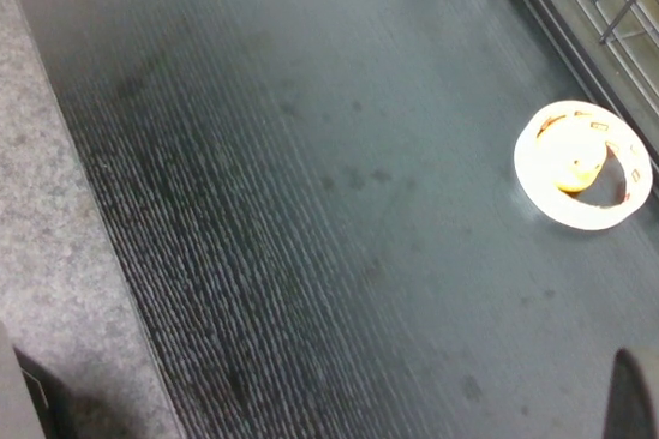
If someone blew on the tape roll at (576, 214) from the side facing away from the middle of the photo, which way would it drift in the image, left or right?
Left
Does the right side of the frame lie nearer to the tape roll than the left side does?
Yes
